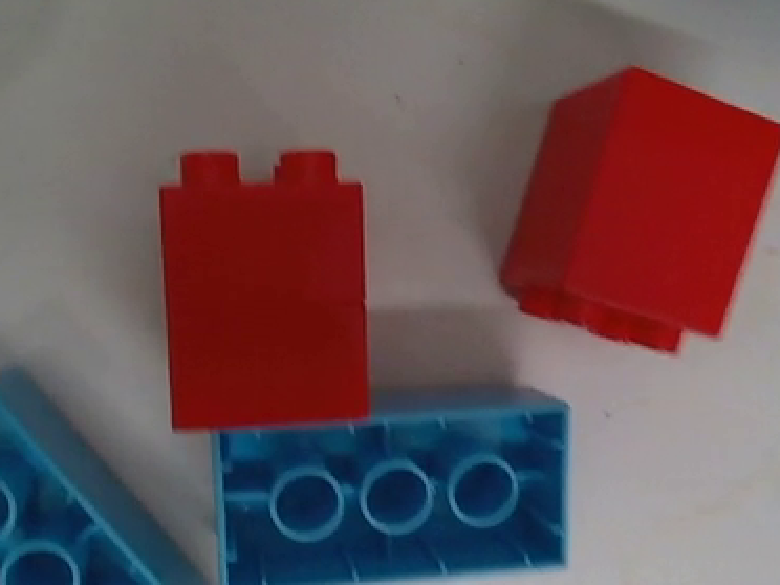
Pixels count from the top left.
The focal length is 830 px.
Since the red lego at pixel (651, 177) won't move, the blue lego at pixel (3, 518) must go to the right in the image to meet it.
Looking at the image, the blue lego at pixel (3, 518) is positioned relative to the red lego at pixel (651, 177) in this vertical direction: down.
